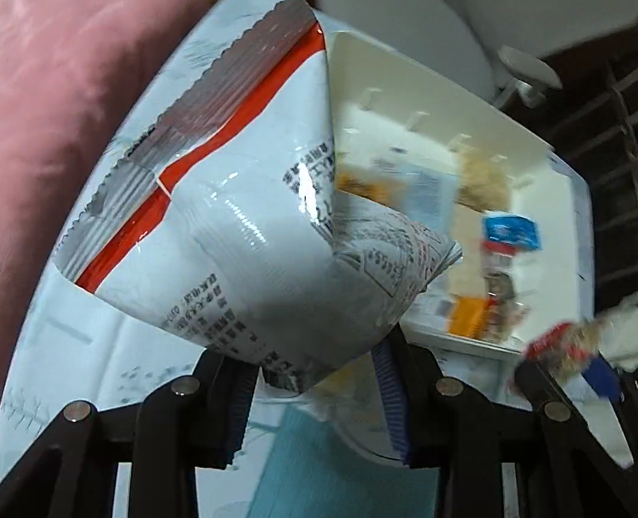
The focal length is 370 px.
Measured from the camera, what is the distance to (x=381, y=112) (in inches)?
14.72

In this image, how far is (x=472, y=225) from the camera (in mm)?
364

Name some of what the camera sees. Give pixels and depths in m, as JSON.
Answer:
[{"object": "white bin", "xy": [439, 88], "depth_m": 0.327}]

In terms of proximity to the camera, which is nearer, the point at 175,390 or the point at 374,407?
the point at 175,390

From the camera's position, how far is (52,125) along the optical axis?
1.241ft

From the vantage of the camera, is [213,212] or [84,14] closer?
[213,212]

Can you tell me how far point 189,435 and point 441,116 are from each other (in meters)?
0.384

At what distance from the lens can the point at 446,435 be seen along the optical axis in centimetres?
6.8

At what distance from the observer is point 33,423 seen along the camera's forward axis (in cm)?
19.8

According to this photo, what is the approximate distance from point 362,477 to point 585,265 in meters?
0.443

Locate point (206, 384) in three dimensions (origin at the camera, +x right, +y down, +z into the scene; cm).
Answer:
(-2.6, 3.0, 8.1)

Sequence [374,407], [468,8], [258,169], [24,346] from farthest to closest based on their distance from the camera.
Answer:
[468,8] → [374,407] → [24,346] → [258,169]

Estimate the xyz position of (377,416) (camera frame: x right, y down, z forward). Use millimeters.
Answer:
(51, 136, 296)

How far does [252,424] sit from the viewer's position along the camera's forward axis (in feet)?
0.856

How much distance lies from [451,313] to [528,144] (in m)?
0.224

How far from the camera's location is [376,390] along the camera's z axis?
11.95 inches

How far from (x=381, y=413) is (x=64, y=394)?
0.257 meters

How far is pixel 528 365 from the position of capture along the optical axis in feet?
0.510
